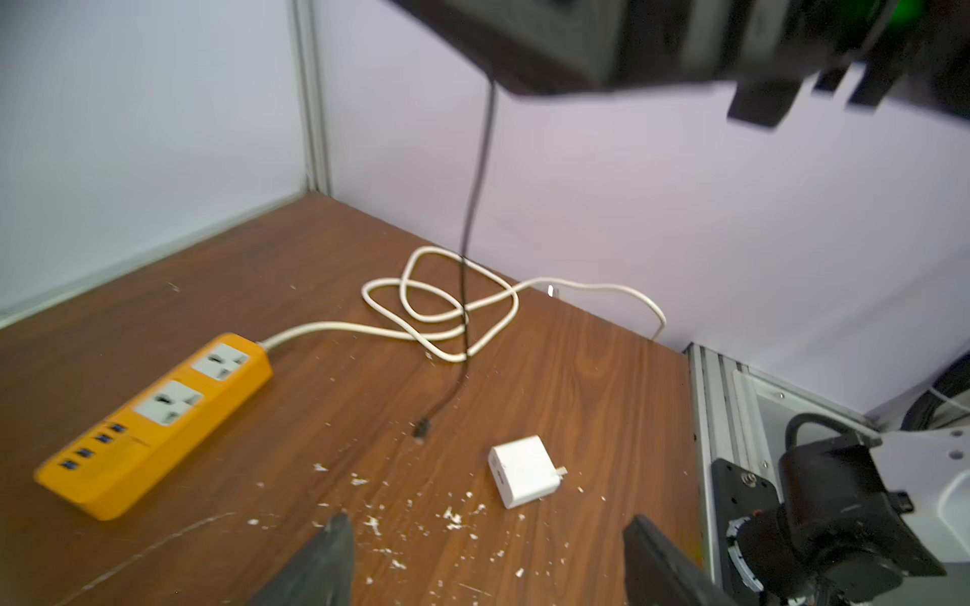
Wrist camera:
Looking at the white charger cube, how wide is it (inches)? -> That'd be about 2.2 in.
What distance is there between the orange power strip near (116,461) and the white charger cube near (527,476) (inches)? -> 12.5 in
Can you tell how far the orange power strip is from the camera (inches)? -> Approximately 9.8 in.
